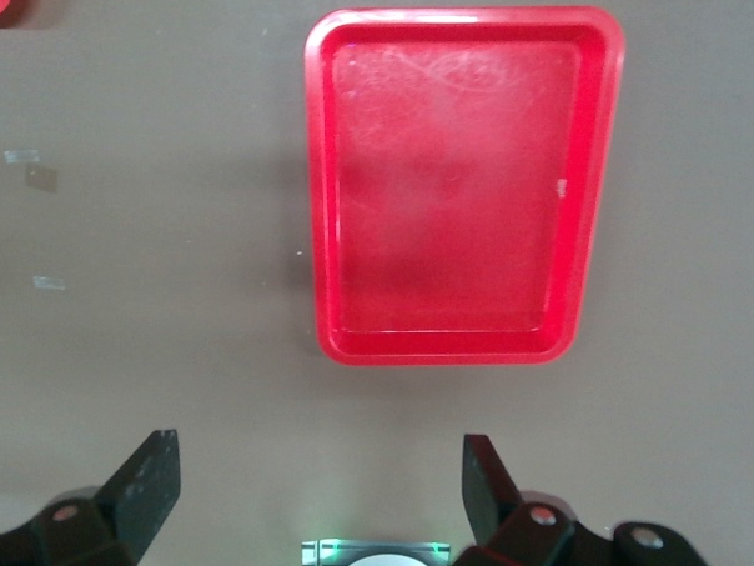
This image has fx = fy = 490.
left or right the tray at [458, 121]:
Right
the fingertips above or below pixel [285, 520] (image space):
Above
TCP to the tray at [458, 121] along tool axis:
29.6 cm
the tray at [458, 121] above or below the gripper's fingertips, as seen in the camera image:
Above
